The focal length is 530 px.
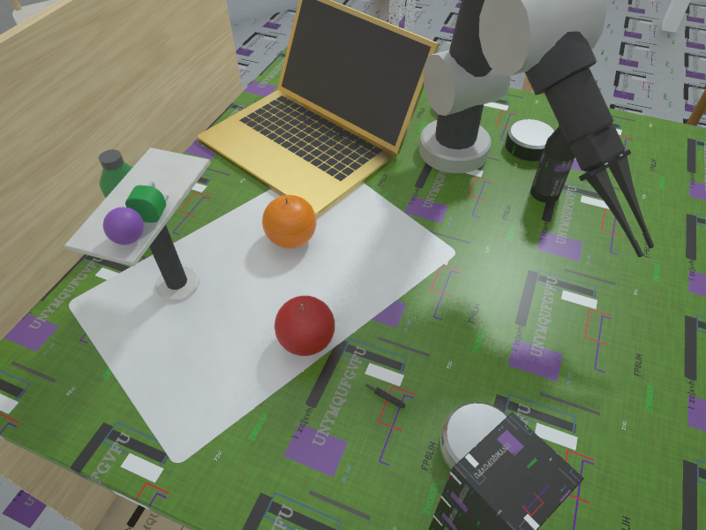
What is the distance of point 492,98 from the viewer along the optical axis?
0.848 meters

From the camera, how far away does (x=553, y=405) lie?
25.57 inches

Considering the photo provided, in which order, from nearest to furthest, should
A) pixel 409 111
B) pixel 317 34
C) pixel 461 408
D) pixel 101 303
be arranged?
1. pixel 461 408
2. pixel 101 303
3. pixel 409 111
4. pixel 317 34

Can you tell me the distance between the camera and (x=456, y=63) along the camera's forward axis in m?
0.799

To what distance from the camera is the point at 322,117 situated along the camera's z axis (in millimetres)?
1017

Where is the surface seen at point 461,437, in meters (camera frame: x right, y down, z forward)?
(0.120, 0.191, 0.588)

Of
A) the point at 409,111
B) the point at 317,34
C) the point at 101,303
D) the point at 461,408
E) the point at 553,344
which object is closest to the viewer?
the point at 461,408

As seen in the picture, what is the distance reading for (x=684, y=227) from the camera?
84.0 cm

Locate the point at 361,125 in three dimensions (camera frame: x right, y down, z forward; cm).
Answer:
(1.5, -25.5, 97.7)

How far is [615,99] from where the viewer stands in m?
2.563

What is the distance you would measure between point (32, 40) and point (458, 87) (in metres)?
0.651

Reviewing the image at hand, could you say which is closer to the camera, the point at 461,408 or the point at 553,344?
the point at 461,408

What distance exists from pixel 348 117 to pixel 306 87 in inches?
4.56

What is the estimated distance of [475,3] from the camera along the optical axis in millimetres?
715

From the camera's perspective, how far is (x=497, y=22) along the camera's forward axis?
1.988ft

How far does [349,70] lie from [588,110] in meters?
0.495

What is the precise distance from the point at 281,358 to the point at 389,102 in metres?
0.497

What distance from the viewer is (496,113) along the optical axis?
1.042m

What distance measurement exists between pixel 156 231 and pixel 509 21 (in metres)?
0.461

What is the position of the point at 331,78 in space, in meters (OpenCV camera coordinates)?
(-0.040, -0.349, 0.995)

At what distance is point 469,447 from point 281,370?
24.9cm

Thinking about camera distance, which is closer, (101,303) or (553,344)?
(553,344)
